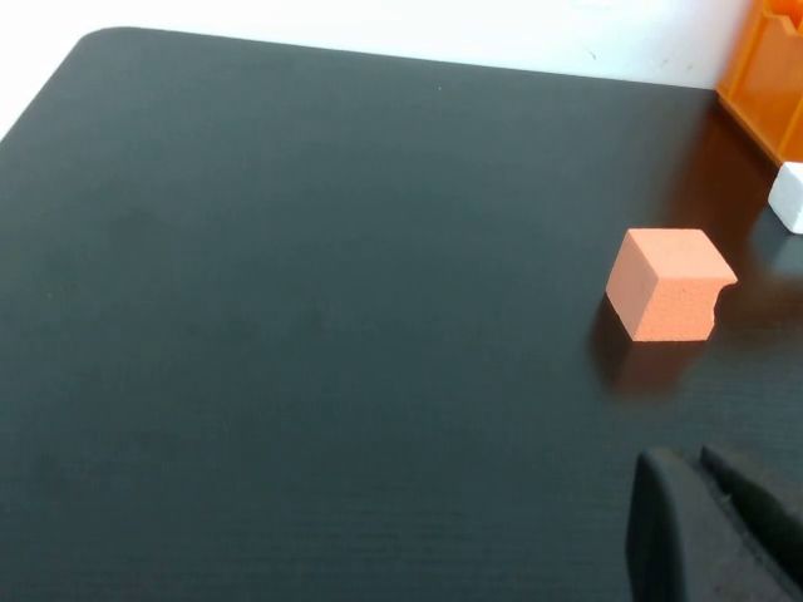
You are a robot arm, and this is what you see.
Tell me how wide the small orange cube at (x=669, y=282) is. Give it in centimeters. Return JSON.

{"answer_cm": 5.5}

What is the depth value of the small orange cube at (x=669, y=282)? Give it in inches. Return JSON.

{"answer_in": 13.0}

